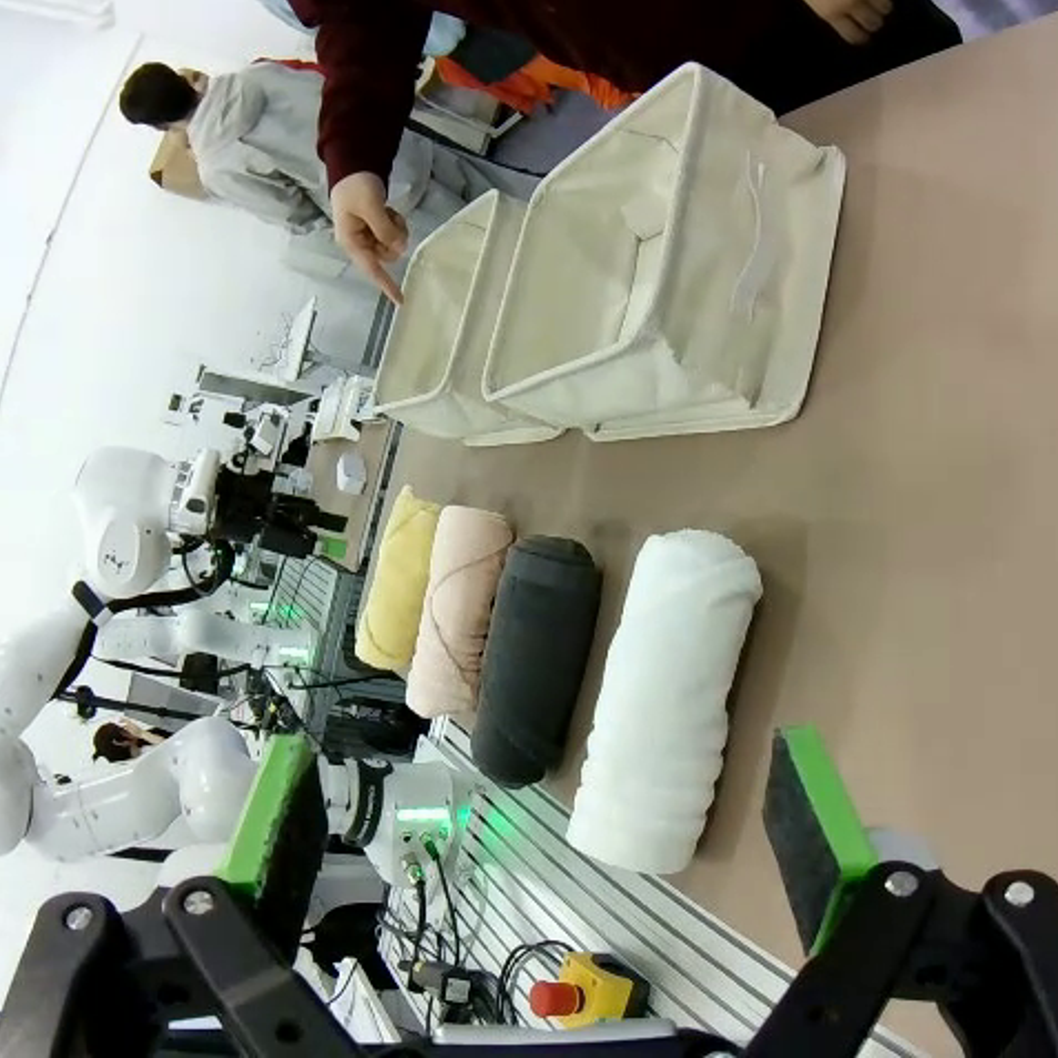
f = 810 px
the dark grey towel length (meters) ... 0.209
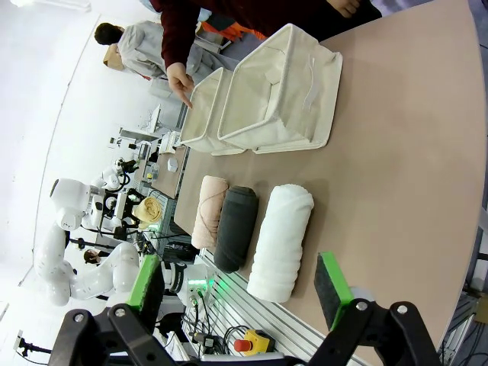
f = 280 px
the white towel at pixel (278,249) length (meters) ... 0.211
